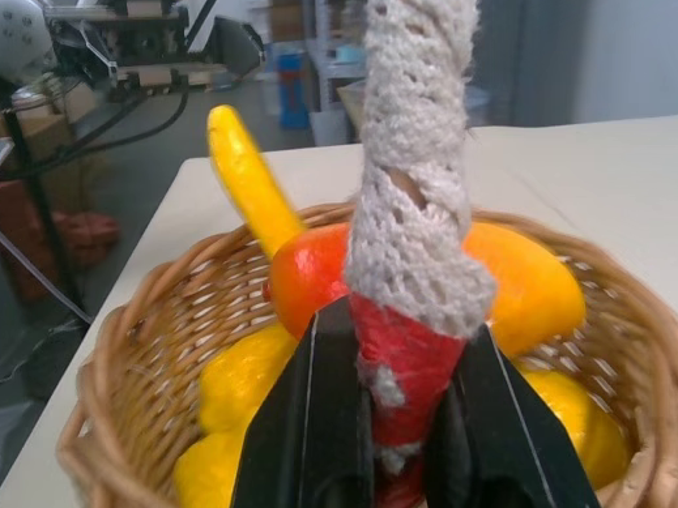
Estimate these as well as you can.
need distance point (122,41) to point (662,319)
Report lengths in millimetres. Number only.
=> 305
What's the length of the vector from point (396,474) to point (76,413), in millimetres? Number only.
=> 136
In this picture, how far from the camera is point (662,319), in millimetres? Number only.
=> 183
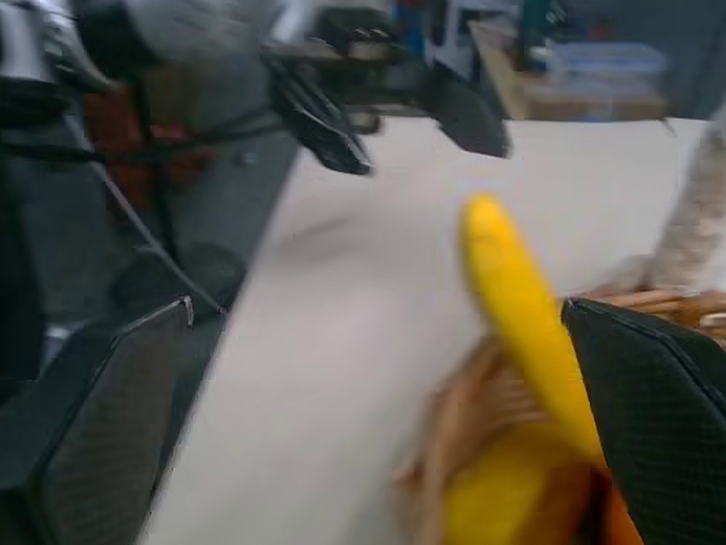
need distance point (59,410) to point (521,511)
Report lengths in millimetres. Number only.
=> 174
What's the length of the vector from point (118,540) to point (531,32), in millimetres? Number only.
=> 1091
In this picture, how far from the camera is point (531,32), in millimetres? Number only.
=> 992
